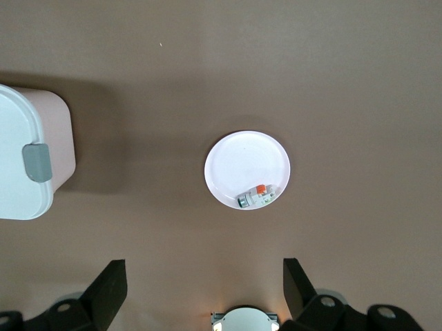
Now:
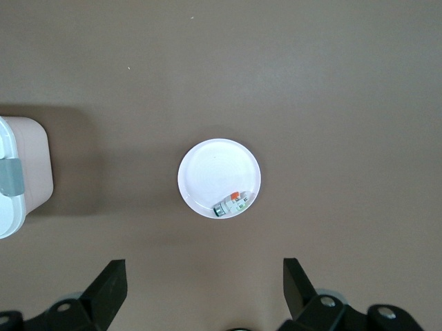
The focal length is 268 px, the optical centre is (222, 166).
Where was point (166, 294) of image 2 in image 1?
[182, 272]
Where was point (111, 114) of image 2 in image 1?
[138, 94]
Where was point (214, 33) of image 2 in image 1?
[260, 12]
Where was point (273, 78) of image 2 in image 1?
[318, 69]
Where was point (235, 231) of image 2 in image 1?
[255, 221]
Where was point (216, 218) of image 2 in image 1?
[239, 209]
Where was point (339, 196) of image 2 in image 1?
[366, 197]
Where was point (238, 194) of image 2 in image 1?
[264, 187]
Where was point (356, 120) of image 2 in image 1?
[399, 123]
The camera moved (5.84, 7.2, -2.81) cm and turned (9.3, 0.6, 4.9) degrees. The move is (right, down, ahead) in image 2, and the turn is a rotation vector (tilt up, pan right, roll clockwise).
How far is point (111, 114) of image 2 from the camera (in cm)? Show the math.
Same point in image 1: (138, 94)
Lens distortion: small
Corrected for the turn = (138, 94) rotated by (-9.3, -0.6, -4.9) degrees = (133, 146)
Disparity in y = 146 - 114 = 32 px
Pixels from centre = 146 - 166 = -20 px
Depth = (focal length * move down - pixels from centre * move ahead) / disparity = (268 * 7.2 - (-20) * (-2.81)) / 32 = (1929.6 - 56.2) / 32 = 1873.4 / 32 = 58.5 cm
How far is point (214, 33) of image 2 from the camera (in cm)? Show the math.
Same point in image 1: (260, 12)
Lens distortion: small
Corrected for the turn = (260, 12) rotated by (-9.3, -0.6, -4.9) degrees = (244, 63)
Disparity in x = 244 - 214 = 30 px
Pixels from centre = 244 - 222 = 22 px
Depth = (focal length * move right - pixels from centre * move ahead) / disparity = (268 * 5.84 - 22 * (-2.81)) / 30 = (1565.12 - (-61.82)) / 30 = 1626.94 / 30 = 54.2 cm
